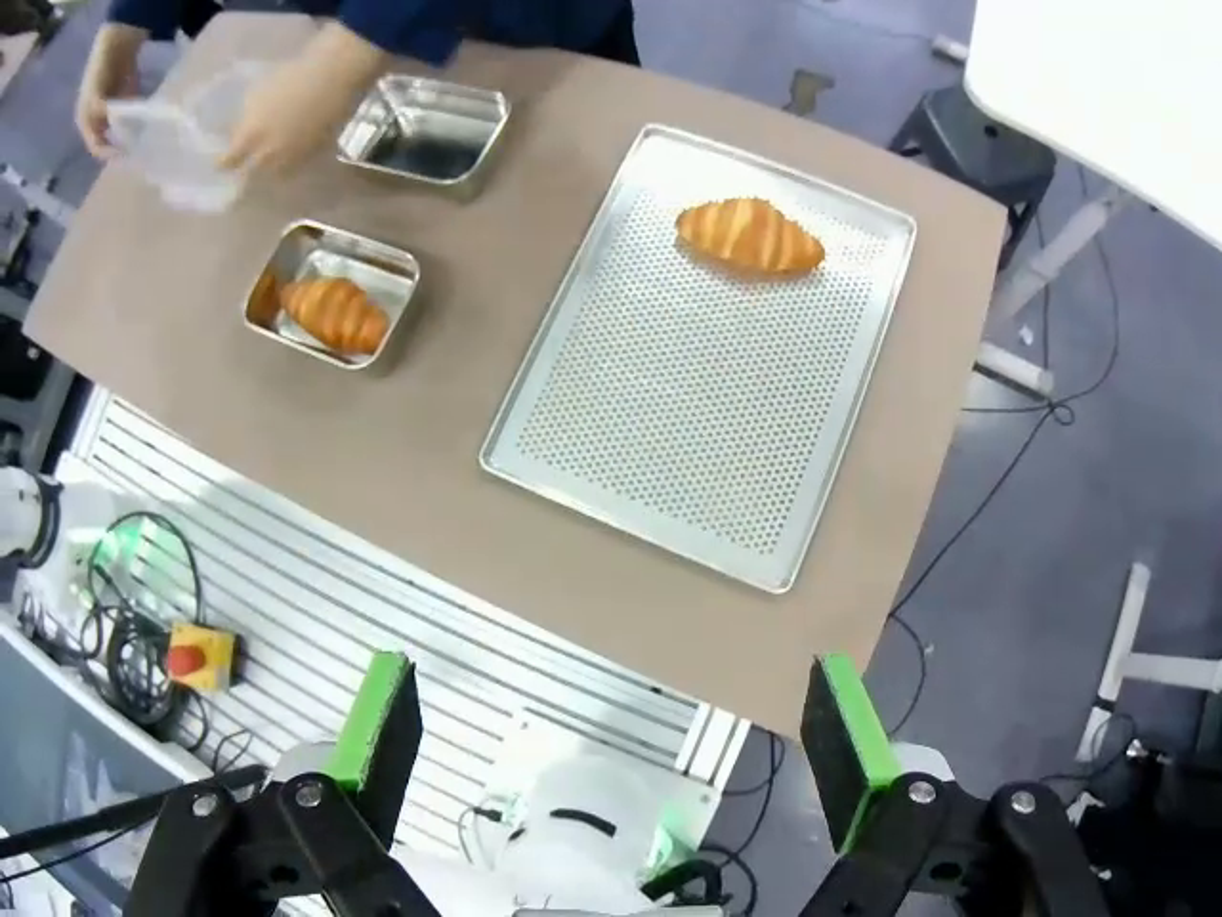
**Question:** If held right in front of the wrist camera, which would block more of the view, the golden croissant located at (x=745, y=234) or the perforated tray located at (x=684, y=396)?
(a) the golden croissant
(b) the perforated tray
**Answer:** b

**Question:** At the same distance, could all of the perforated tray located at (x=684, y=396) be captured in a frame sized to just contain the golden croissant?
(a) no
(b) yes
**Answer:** a

